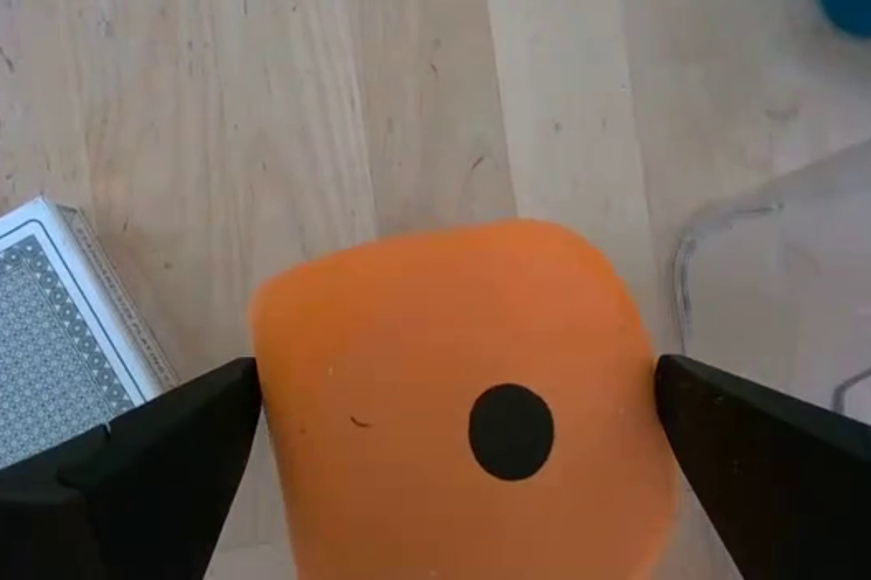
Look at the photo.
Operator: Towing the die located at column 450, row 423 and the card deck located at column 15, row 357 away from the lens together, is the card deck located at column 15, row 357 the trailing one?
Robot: No
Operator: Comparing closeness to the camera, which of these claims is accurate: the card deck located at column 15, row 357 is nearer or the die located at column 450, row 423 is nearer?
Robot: The die is nearer
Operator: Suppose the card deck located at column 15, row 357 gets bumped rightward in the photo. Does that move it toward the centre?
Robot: Yes
